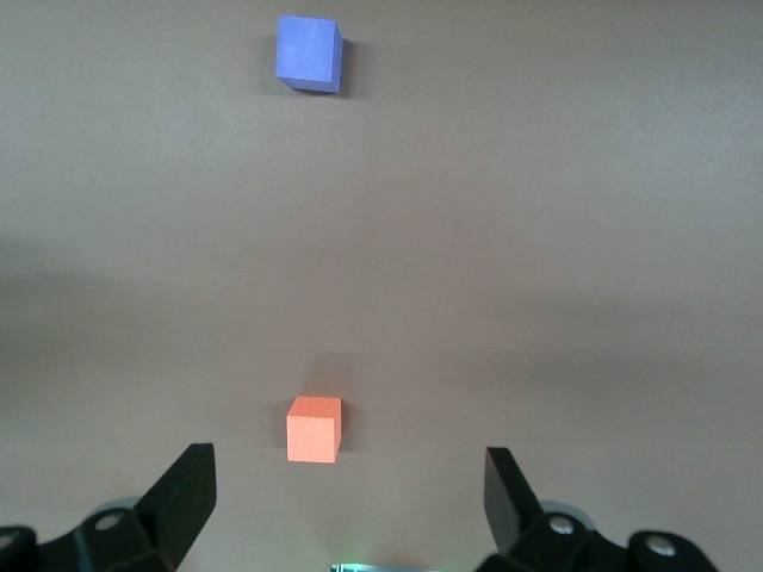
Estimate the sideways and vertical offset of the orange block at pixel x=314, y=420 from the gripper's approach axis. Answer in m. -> Left: 0.073 m / down: 0.152 m.
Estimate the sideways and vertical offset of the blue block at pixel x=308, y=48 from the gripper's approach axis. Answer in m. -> Left: 0.066 m / up: 0.272 m.
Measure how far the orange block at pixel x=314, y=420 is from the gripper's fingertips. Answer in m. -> 0.432 m.
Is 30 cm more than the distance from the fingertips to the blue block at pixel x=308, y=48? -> nope
